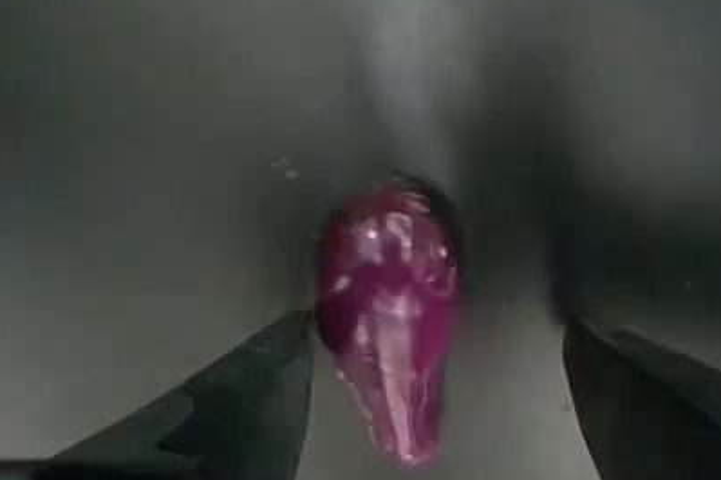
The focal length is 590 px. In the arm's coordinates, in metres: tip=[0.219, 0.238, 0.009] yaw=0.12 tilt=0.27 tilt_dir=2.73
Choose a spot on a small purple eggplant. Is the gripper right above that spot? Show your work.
Small purple eggplant: at (387, 318)
Where the gripper would land: (453, 340)
Offset right in the image ≈ -0.010 m
Offset up in the image ≈ 0.007 m
Image right, in the arm's axes = (cos(yaw), sin(yaw)) = (cos(0.12), sin(0.12)) = (0.993, 0.120)
Image up, in the arm's axes = (-sin(yaw), cos(yaw)) = (-0.120, 0.993)
Move = offset right × image right + offset up × image up = -0.010 × (0.993, 0.120) + 0.007 × (-0.120, 0.993) = (-0.011, 0.006) m
Target = tip + move = (0.219, 0.238) + (-0.011, 0.006) = (0.208, 0.244) m
Length of the move = √((-0.011)² + 0.006²) = 0.013 m
Lined up (within 0.02 m)? 0.013 < 0.02, so yes
